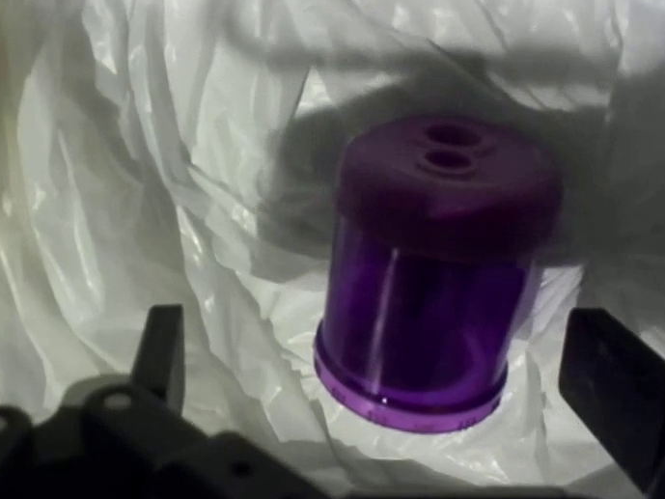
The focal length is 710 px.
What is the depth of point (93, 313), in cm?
18.4
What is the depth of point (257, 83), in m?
0.176
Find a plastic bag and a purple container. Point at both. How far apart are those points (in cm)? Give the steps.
Plastic bag: pixel (164, 33), depth ~ 17.2 cm
Purple container: pixel (447, 180), depth ~ 14.0 cm
Difference in the image plane ~ 7.1 cm
Depth difference = 17.2 - 14.0 = 3.2 cm
Total distance = sqrt(difference in the image plane**2 + depth difference**2) = sqrt(7.1**2 + 3.2**2) = 7.8 cm
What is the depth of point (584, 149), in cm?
15.7
